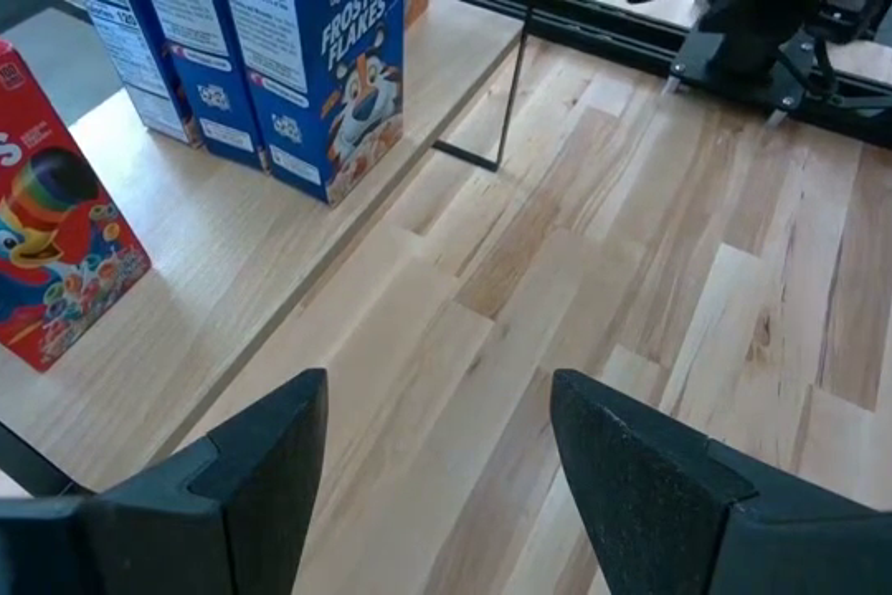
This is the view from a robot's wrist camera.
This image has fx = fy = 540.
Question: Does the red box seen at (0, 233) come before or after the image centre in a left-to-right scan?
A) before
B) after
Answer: A

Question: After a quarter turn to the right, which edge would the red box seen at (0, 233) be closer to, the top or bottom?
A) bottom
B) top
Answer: B

